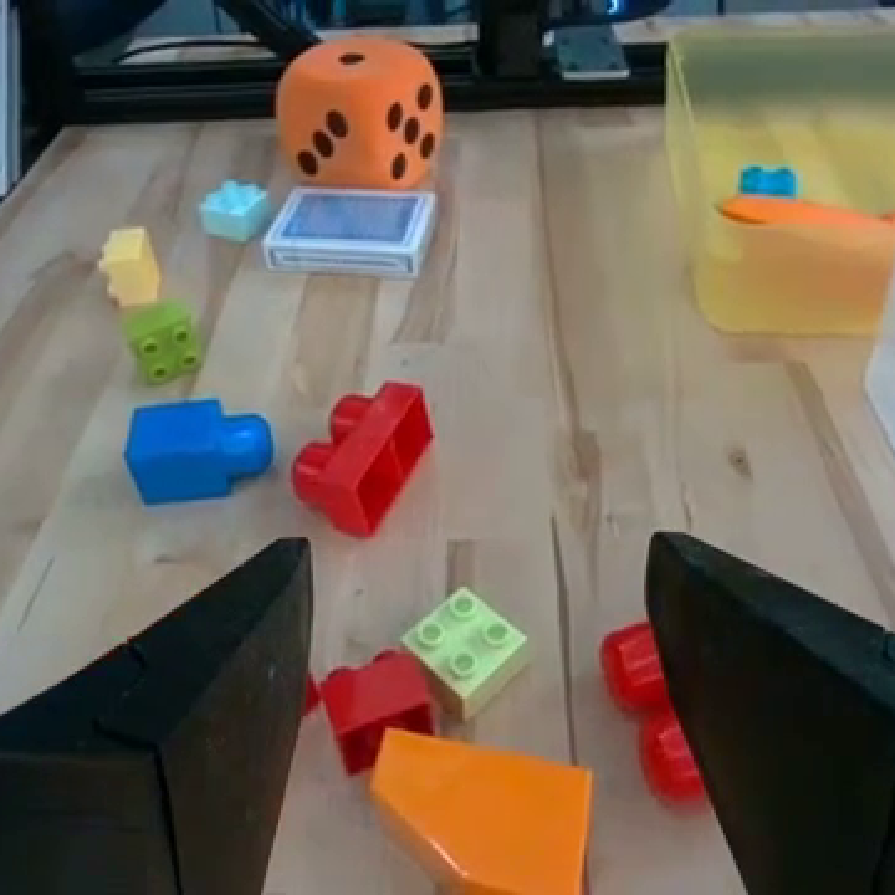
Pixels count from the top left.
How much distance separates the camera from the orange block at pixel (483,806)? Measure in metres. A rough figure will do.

0.23 m.

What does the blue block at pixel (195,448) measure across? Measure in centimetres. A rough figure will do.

4 cm.

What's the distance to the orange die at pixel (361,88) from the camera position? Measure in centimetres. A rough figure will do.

48 cm.

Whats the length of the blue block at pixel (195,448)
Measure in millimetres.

62 mm.

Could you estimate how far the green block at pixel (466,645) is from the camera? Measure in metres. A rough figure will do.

0.28 m.

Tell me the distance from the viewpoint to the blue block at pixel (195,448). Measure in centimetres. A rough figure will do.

34 cm.

